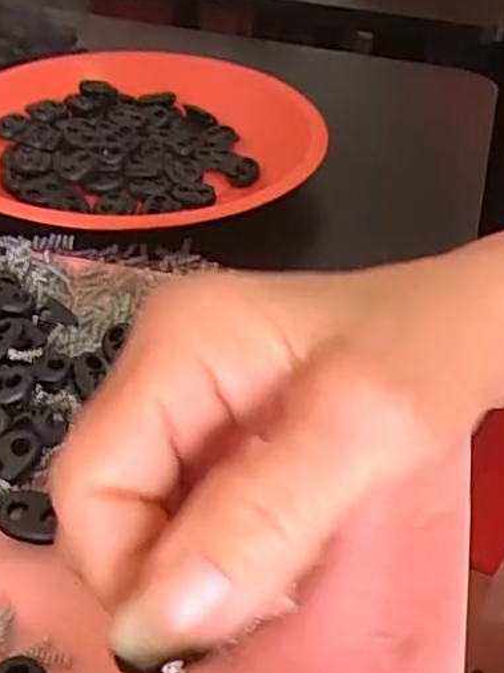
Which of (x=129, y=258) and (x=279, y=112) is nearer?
(x=129, y=258)

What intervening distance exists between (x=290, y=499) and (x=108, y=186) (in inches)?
10.89

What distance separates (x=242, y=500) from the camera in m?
0.133

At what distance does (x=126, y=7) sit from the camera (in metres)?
0.661

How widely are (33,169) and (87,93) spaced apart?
83 mm

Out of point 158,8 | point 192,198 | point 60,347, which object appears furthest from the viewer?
point 158,8

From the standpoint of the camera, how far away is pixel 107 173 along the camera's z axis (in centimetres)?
37.9

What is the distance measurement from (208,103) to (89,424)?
1.072 feet

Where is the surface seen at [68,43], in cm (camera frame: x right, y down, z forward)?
(-12.6, -20.2, 52.2)

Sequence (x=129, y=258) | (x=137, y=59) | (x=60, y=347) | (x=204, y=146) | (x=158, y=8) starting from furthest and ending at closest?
(x=158, y=8), (x=137, y=59), (x=204, y=146), (x=129, y=258), (x=60, y=347)

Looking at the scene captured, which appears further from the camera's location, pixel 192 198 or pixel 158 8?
pixel 158 8

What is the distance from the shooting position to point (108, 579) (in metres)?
0.146

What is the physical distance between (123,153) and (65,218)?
0.085 meters

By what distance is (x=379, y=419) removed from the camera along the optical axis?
0.456 ft

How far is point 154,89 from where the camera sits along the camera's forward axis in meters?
0.451

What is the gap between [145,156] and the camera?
1.296ft

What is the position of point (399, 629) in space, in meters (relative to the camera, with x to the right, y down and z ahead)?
(0.040, 0.080, 0.205)

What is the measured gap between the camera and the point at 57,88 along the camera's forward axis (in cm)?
43.2

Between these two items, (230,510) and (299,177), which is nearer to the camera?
(230,510)

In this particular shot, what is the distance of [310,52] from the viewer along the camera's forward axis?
0.544 meters

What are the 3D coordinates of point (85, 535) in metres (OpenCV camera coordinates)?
(-0.032, 0.038, 0.146)
